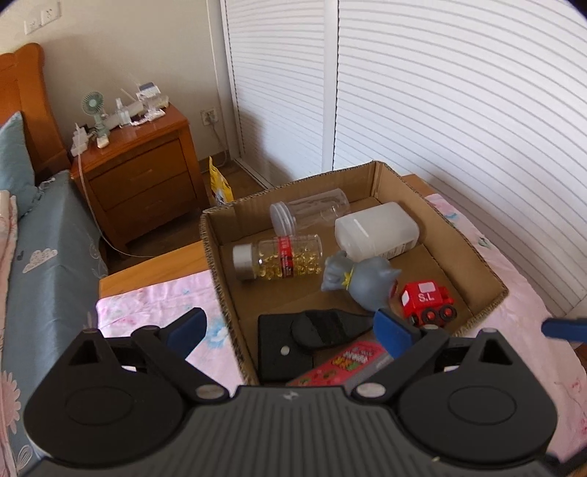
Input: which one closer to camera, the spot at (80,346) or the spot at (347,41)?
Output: the spot at (80,346)
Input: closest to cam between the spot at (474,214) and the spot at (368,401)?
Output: the spot at (368,401)
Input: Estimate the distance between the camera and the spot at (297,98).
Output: 80.9 cm
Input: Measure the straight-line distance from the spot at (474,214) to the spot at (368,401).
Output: 54.6 cm
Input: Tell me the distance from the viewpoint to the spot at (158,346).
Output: 7.8 cm
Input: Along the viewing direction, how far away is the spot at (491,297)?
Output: 22.0 cm
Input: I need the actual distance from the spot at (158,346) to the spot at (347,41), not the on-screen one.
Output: 68.3 cm
